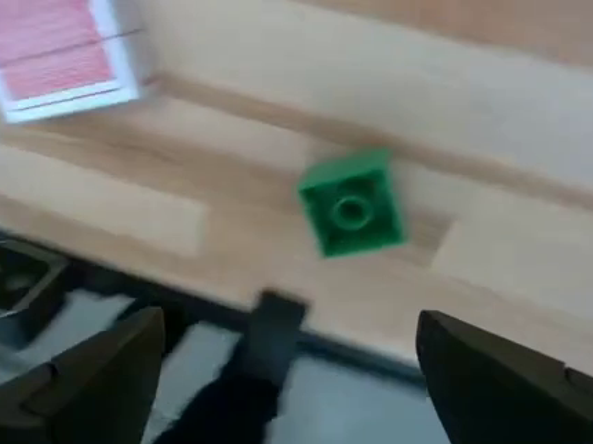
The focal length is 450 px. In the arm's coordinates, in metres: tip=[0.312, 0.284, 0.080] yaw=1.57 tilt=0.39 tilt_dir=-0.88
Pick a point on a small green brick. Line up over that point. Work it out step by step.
Small green brick: pixel (349, 207)
Going straight down, the gripper lands at: (337, 198)
Error right in the image ≈ 0.005 m
Error up in the image ≈ -0.005 m
Image right, in the arm's axes = (cos(yaw), sin(yaw)) = (cos(1.57), sin(1.57)) = (0.001, 1.000)
Image up, in the arm's axes = (-sin(yaw), cos(yaw)) = (-1.000, 0.001)
Move = error right × image right + error up × image up = 0.005 × (0.001, 1.000) + (-0.005) × (-1.000, 0.001) = (0.005, 0.005) m
Goal = tip + move = (0.312, 0.284) + (0.005, 0.005) = (0.317, 0.289) m
Length of the move = √(0.005² + 0.005²) = 0.007 m
Lined up before moving (within 0.02 m)? 0.007 < 0.02, so yes
